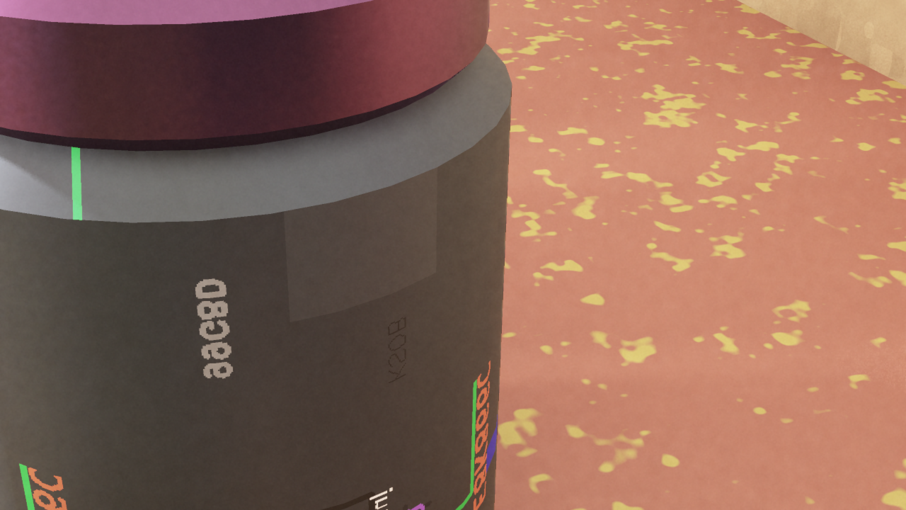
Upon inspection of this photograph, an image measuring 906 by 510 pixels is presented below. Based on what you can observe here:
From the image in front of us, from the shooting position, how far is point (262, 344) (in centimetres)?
12.4

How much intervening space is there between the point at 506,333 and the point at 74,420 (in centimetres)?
20.0

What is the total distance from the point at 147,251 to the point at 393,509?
0.045 meters

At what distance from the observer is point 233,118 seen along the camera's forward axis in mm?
115

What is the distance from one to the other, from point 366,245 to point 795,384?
0.203m

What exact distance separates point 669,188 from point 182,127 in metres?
0.299

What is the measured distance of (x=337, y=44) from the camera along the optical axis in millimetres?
116

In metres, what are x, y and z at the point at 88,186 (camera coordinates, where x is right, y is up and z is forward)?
(-0.034, 0.006, 0.116)

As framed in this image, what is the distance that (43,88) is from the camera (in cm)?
11.3

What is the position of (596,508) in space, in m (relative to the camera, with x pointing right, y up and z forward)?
(0.030, -0.053, 0.262)

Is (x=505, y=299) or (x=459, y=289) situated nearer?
(x=459, y=289)

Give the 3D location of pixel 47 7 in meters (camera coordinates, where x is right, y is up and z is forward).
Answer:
(-0.036, 0.022, 0.110)

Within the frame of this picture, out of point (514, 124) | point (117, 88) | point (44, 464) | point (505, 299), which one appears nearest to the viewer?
point (117, 88)

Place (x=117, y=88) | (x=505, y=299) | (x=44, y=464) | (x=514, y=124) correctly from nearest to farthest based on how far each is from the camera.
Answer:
(x=117, y=88), (x=44, y=464), (x=505, y=299), (x=514, y=124)

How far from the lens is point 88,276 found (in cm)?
11.8

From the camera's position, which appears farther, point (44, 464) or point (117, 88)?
point (44, 464)

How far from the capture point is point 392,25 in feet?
0.390

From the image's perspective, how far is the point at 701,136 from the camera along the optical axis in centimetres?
43.4

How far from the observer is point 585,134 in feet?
1.422

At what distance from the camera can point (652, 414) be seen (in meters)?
0.291

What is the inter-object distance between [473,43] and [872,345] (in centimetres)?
21.8

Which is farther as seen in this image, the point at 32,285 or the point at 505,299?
the point at 505,299

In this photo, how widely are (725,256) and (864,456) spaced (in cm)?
9.2
